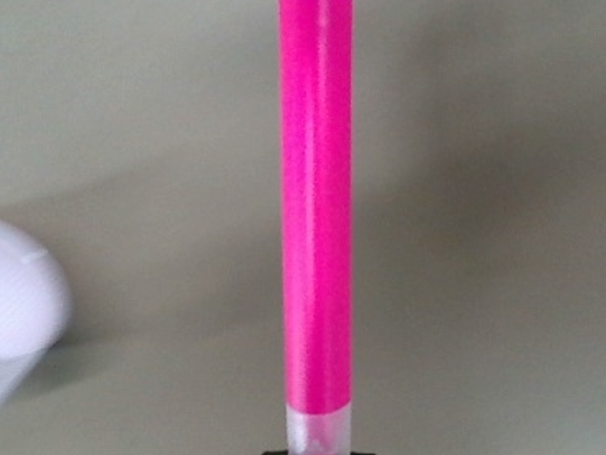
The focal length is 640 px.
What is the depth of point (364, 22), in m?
0.239
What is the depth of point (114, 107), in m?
0.262
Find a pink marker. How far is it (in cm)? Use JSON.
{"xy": [316, 226], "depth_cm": 13.3}
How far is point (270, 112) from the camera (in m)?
0.259
